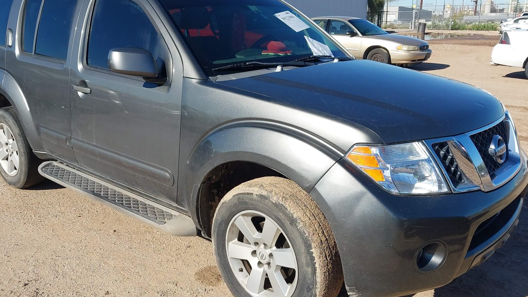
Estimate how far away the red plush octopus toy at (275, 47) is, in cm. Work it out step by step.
Opposite edges: (262, 51), (291, 52)
Physical size ≈ 21.7 cm
Size in pixels = √((291 − 262)² + (52 − 51)²) = 29 px
Focal length ≈ 500 px
Distance = focal length × physical size / size in pixels = 500 × 21.7 / 29 = 374.1 cm
